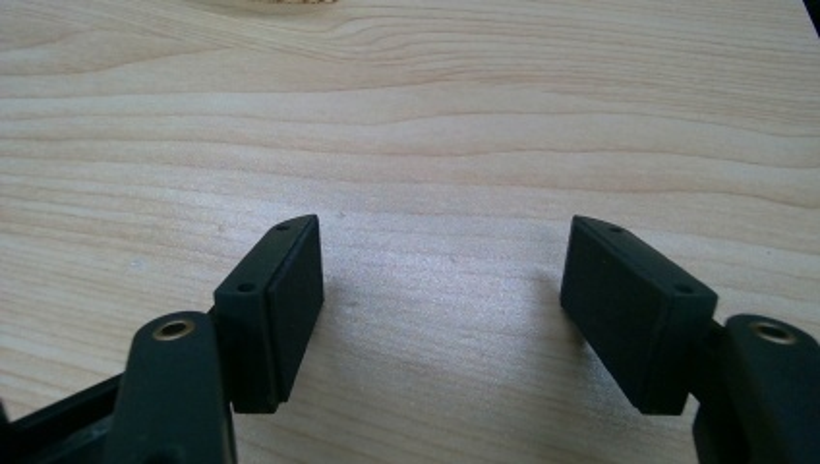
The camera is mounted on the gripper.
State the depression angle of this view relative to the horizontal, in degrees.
about 62 deg
